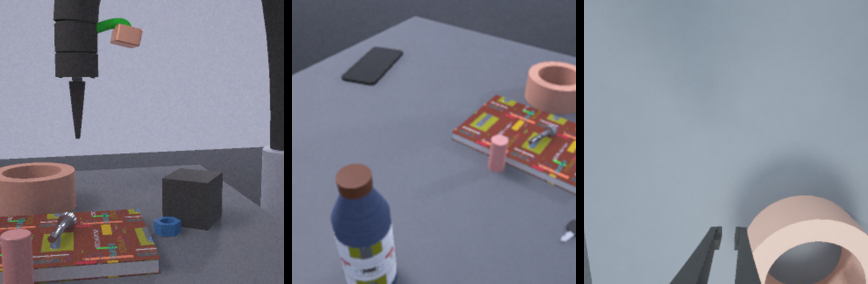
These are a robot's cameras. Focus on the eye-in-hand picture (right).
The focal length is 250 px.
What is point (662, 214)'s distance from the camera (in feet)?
0.73

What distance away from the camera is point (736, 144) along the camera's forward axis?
0.687 feet

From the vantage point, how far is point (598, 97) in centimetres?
21.4

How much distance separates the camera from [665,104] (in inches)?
8.27

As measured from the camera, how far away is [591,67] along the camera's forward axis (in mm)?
211

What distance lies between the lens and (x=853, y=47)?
7.55 inches

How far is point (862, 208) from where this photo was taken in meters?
0.21

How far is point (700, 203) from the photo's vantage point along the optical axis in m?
0.22
